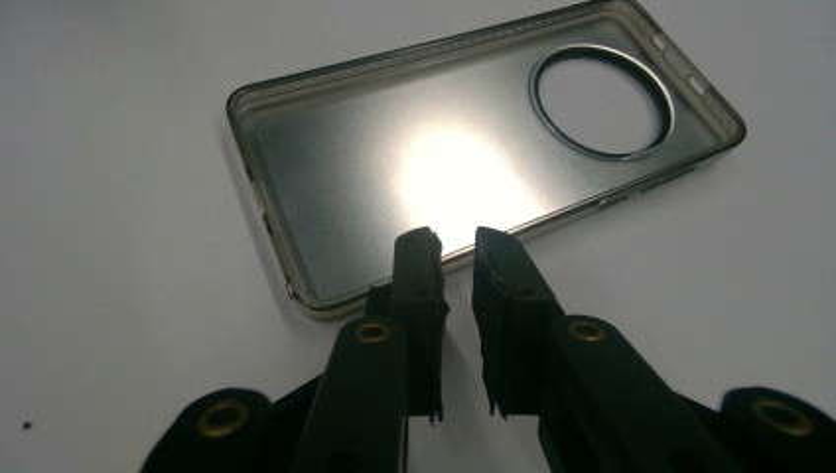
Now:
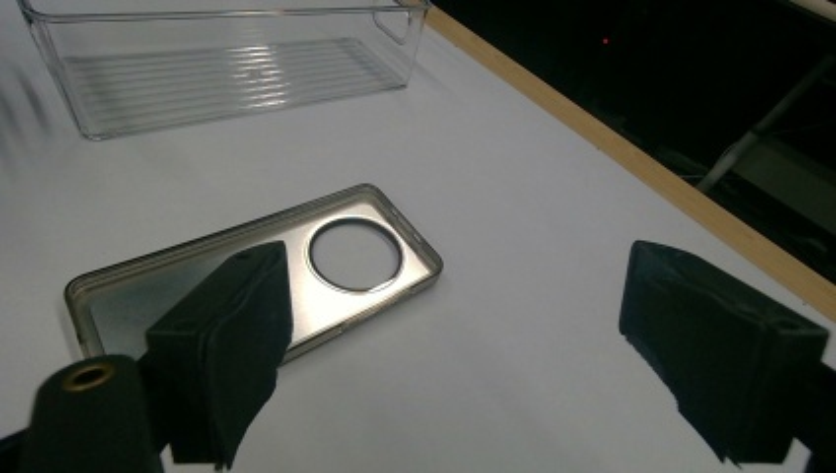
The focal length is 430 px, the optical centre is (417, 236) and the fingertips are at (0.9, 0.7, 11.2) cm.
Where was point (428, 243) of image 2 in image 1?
[718, 94]
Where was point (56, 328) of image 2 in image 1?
[217, 153]
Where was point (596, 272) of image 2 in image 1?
out of view
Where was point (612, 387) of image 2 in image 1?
out of view
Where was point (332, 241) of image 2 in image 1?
[563, 80]
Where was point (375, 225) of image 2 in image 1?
[624, 63]
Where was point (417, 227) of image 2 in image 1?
[698, 66]
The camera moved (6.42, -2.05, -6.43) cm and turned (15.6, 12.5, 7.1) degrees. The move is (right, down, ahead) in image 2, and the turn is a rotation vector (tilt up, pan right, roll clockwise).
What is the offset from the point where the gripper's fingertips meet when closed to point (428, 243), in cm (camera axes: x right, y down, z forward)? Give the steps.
Same point in image 1: (718, 94)
Lens distortion: small
Corrected for the turn = (718, 94) rotated by (-15.6, -12.5, -7.1) degrees = (574, 200)
Disparity in x = 574 − 428 = 146 px
Pixels from centre = 574 − 417 = 157 px
Depth = (focal length × move right − pixels from centre × move ahead) ÷ disparity = (430 × 6.42 − 157 × (-6.43)) ÷ 146 = (2760.6 − (-1009.51)) ÷ 146 = 3770.11 ÷ 146 = 25.8 cm
Right of the camera = (x − centre x) × depth ÷ focal length = (428 − 417) × 25.8 ÷ 430 = 0.7 cm
Down from the camera = (y − centre y) × depth ÷ focal length = (243 − 236) × 25.8 ÷ 430 = 0.4 cm
Offset = (right, down, depth) − fingertips = (0.7, 0.4, 25.8) − (0.9, 0.7, 11.2) = (-0.2, -0.3, 14.6) cm
Would the fingertips close on that exact spot? no
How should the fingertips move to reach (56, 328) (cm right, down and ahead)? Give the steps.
Same point in image 1: (217, 153)
Lens distortion: small, but there's too little parallax to triangulate reliably
Depth ≈ 18.2 cm
Right of the camera = (x − centre x) × depth ÷ focal length = (56 − 417) × 18.2 ÷ 430 = -15.3 cm
Down from the camera = (y − centre y) × depth ÷ focal length = (328 − 236) × 18.2 ÷ 430 = 3.9 cm
Offset = (right, down, depth) − fingertips = (-15.3, 3.9, 18.2) − (0.9, 0.7, 11.2) = (-16.2, 3.2, 7.0) cm
Would the fingertips close on that exact spot? no
